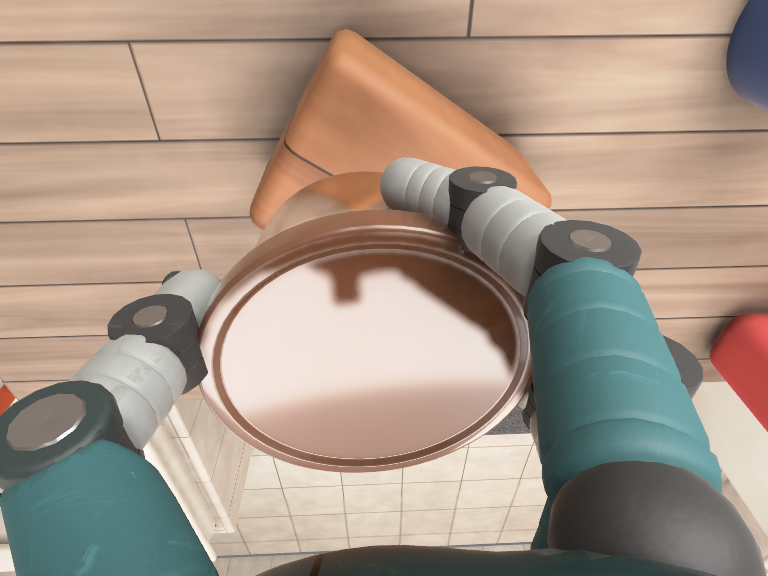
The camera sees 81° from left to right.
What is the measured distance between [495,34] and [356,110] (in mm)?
118

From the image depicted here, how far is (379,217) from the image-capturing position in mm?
108

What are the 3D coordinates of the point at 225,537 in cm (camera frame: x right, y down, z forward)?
(-105.2, 165.6, 296.3)

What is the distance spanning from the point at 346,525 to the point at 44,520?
3.24 meters

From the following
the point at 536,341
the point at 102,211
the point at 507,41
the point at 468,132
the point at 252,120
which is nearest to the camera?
the point at 536,341

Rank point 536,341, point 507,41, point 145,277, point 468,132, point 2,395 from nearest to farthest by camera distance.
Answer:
point 536,341
point 468,132
point 507,41
point 145,277
point 2,395

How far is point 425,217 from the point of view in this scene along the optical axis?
0.11 meters

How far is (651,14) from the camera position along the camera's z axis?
0.27 meters

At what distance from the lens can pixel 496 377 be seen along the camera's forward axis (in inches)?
5.66

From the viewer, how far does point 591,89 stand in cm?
29.4

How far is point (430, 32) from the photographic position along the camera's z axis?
269mm

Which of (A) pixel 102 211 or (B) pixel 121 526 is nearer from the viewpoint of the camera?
(B) pixel 121 526

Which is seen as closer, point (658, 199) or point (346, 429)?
point (346, 429)

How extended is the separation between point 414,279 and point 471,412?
0.06m

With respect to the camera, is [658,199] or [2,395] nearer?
[658,199]

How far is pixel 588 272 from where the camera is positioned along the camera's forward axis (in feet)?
0.24

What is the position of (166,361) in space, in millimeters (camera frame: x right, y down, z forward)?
(-53, 18, 109)

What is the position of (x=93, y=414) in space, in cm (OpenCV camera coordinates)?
(-5.8, 2.5, 8.9)

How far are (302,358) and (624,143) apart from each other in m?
0.30

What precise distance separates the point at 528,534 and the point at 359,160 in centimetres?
355.4

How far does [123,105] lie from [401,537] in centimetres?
334.8

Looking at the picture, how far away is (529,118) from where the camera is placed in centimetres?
30.4

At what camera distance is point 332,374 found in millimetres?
136
